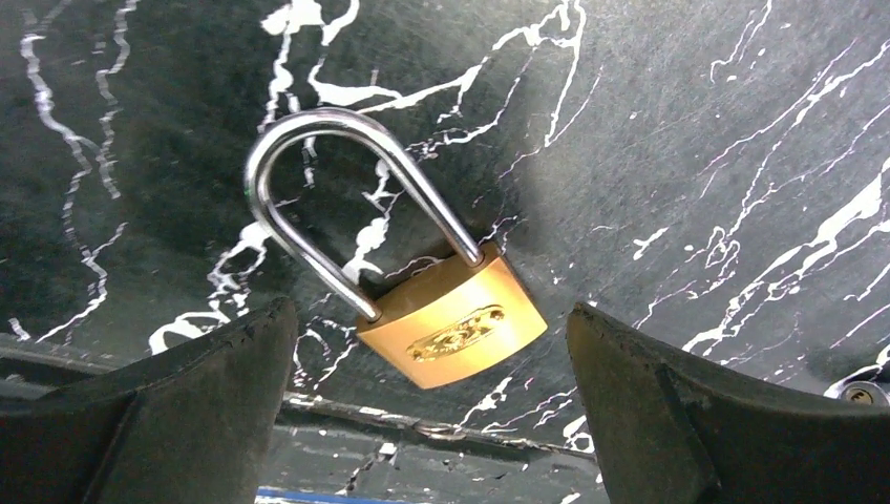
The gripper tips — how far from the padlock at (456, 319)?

approximately 0.011 m

